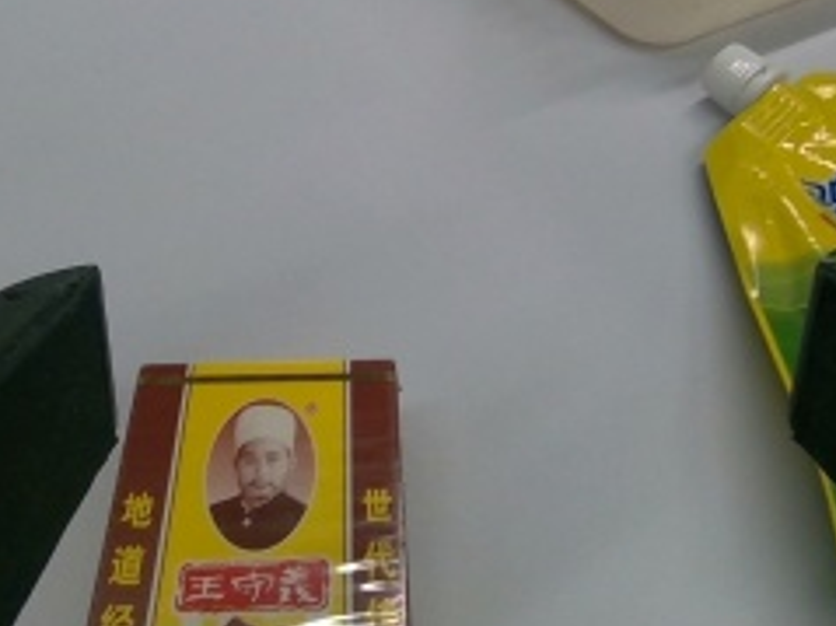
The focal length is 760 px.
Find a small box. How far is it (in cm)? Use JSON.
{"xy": [250, 578], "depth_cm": 14.0}
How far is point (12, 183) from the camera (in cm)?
24.6
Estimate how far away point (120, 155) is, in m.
0.256
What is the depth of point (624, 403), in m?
0.192
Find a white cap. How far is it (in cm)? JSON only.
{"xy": [739, 75], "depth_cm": 25.7}
